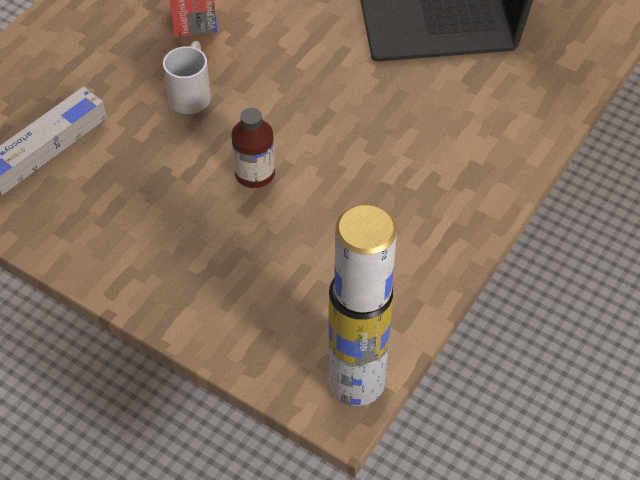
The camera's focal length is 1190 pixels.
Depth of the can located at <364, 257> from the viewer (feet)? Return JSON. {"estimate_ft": 4.1}
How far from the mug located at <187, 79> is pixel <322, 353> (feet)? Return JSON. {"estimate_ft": 1.6}
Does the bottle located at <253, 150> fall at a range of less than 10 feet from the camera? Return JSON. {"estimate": true}
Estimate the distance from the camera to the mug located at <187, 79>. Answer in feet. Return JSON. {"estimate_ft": 5.8}
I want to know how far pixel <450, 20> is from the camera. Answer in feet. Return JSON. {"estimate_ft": 6.3}
